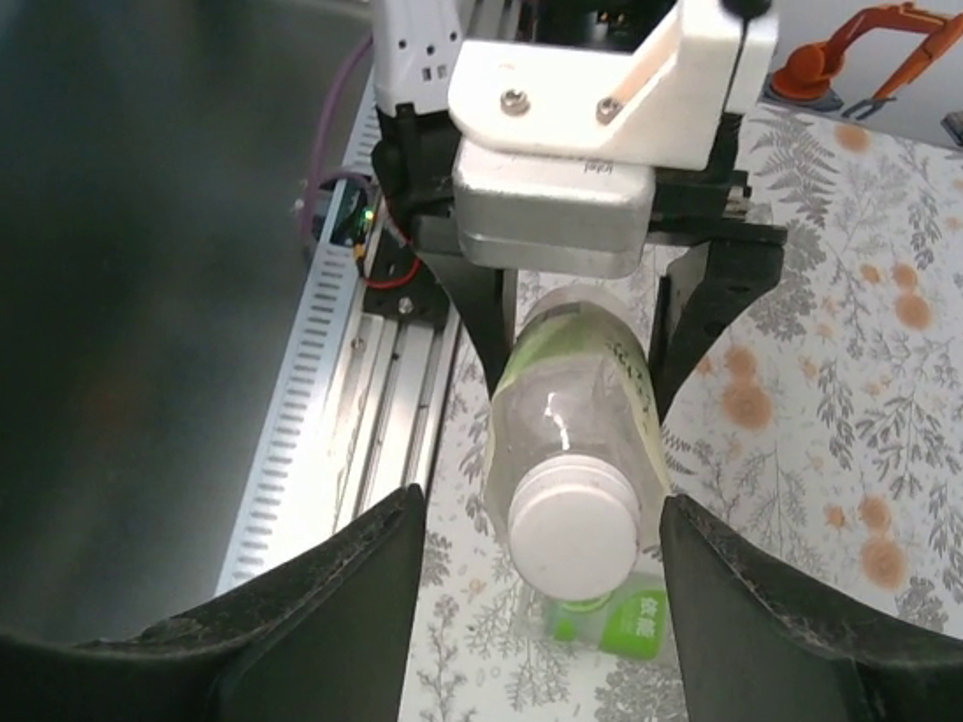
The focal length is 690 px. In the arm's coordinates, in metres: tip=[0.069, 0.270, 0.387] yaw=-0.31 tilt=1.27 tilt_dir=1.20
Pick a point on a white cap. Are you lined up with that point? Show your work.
White cap: pixel (575, 526)
Spot straight below the gripper: (541, 507)
Offset right in the picture ≈ 0.008 m
Offset up in the picture ≈ -0.003 m
Picture right, in the arm's axes = (cos(yaw), sin(yaw)) = (cos(-0.31), sin(-0.31)) = (0.952, -0.305)
Picture up, in the arm's axes = (-sin(yaw), cos(yaw)) = (0.305, 0.952)
Move = offset right × picture right + offset up × picture up = 0.008 × (0.952, -0.305) + (-0.003) × (0.305, 0.952) = (0.007, -0.005) m
Target = tip + move = (0.069, 0.270) + (0.007, -0.005) = (0.076, 0.265) m
Length of the move = √(0.007² + (-0.005)²) = 0.009 m
Lined up (within 0.02 m)? 0.009 < 0.02, so yes
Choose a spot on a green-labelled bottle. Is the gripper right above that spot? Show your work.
Green-labelled bottle: pixel (614, 620)
Spot straight below the gripper: (541, 507)
Offset right in the picture ≈ 0.108 m
Offset up in the picture ≈ 0.015 m (as if seen from straight overhead; perspective puts the point's pixel below the landing spot)
Picture right, in the arm's axes = (cos(yaw), sin(yaw)) = (cos(-0.31), sin(-0.31)) = (0.952, -0.305)
Picture up, in the arm's axes = (-sin(yaw), cos(yaw)) = (0.305, 0.952)
Move = offset right × picture right + offset up × picture up = 0.108 × (0.952, -0.305) + 0.015 × (0.305, 0.952) = (0.107, -0.019) m
Target = tip + move = (0.069, 0.270) + (0.107, -0.019) = (0.176, 0.251) m
Length of the move = √(0.107² + (-0.019)²) = 0.109 m
Lined up (within 0.02 m)? 0.109 ≥ 0.02, so no
